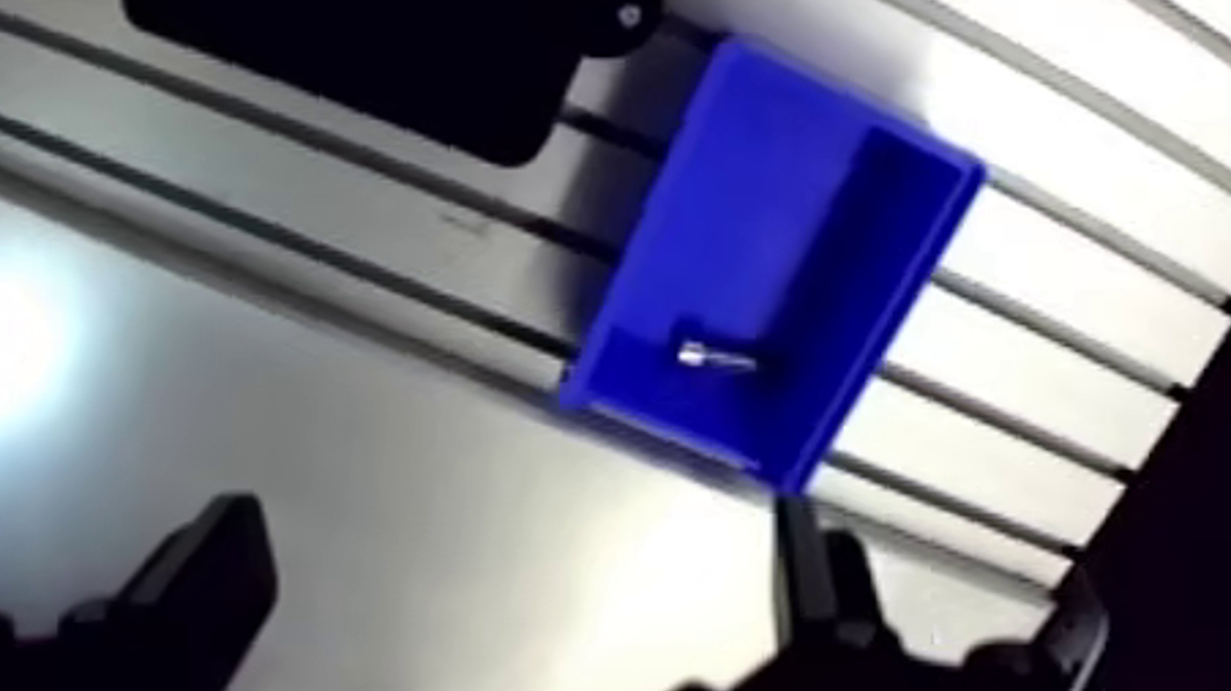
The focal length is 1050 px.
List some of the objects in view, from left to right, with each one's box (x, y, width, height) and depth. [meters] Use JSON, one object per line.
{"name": "blue plastic bin", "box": [560, 38, 425, 456], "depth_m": 0.432}
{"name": "metal bolt", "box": [677, 339, 82, 32], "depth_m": 0.450}

